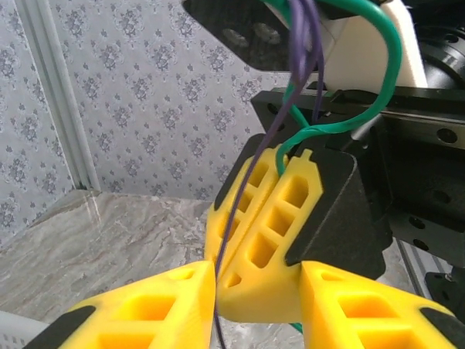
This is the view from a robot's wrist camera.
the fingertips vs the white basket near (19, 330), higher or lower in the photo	higher
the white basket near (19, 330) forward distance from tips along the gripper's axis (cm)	12.4
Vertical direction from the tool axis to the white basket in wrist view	down
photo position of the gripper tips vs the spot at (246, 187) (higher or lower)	lower
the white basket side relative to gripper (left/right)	left
